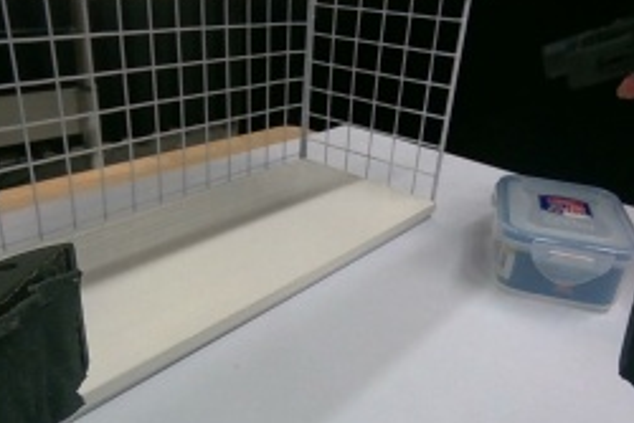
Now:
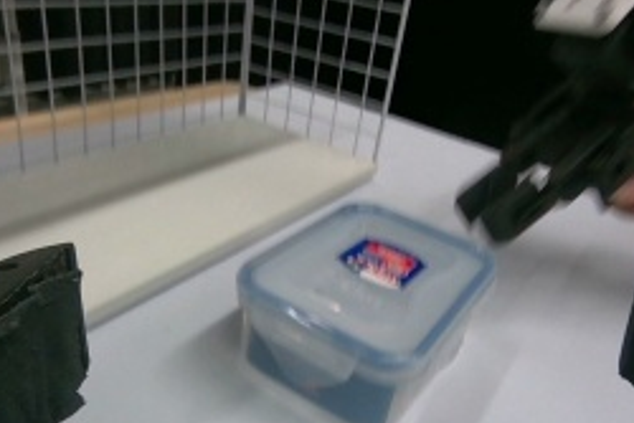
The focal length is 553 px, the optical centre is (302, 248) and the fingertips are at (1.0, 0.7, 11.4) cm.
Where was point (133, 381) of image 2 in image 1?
[205, 413]
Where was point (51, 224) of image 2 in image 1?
[132, 269]
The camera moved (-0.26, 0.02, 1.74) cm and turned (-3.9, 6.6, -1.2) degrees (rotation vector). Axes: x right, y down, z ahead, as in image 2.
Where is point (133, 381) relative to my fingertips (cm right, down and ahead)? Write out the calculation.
In image 1: (205, 413)
Lens distortion: small
Without the rotation = (205, 413) rotated by (3.9, -6.6, 1.2) degrees = (137, 374)
Shift in y = 374 - 381 = -7 px, too small to triangulate
Estimated depth ≈ 25.0 cm
Right of the camera = (x - centre x) * depth / focal length = (133 - 302) * 25.0 / 553 = -7.6 cm
Down from the camera = (y - centre y) * depth / focal length = (381 - 248) * 25.0 / 553 = 6.0 cm
From the fingertips = (right, down, depth) - fingertips = (-7.6, 6.0, 25.0) - (1.0, 0.7, 11.4) = (-8.6, 5.3, 13.6) cm
Between the fingers? no
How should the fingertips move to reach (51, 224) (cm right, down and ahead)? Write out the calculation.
In image 1: (132, 269)
Lens distortion: small
Without the rotation = (132, 269) rotated by (3.9, -6.6, 1.2) degrees = (59, 227)
Shift in x = 59 - 51 = 8 px, too small to triangulate
Estimated depth ≈ 32.7 cm
Right of the camera = (x - centre x) * depth / focal length = (51 - 302) * 32.7 / 553 = -14.8 cm
Down from the camera = (y - centre y) * depth / focal length = (224 - 248) * 32.7 / 553 = -1.4 cm
From the fingertips = (right, down, depth) - fingertips = (-14.8, -1.4, 32.7) - (1.0, 0.7, 11.4) = (-15.8, -2.1, 21.3) cm
Between the fingers? no
